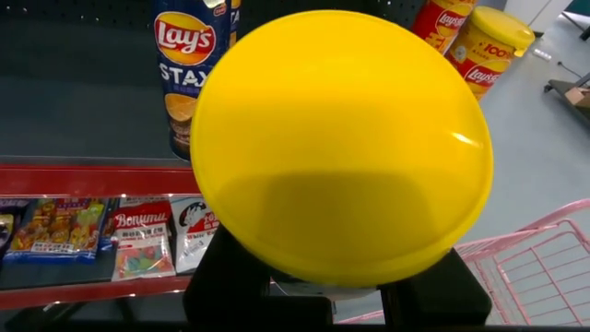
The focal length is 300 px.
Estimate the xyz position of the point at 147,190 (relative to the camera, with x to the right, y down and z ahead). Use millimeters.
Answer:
(-181, 27, 374)

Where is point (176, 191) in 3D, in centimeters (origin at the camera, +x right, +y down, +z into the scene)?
(-14.9, 2.9, 38.4)

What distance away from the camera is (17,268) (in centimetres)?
62.9

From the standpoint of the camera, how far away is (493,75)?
0.362 m

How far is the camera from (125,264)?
2.204 ft

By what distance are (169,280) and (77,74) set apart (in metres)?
0.465

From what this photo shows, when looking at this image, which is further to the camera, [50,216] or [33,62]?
[50,216]

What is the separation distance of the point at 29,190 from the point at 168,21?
259mm

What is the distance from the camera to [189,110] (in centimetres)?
30.4

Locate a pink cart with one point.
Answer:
(544,266)

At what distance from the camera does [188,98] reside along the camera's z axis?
0.294 meters

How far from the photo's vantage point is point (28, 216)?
26.30 inches

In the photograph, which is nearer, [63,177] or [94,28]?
[63,177]

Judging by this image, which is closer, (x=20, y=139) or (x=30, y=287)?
(x=20, y=139)

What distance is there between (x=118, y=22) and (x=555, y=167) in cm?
287.2

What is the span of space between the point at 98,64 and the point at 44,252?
441 mm

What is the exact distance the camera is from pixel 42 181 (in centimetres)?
33.8

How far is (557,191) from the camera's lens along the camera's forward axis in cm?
215.2
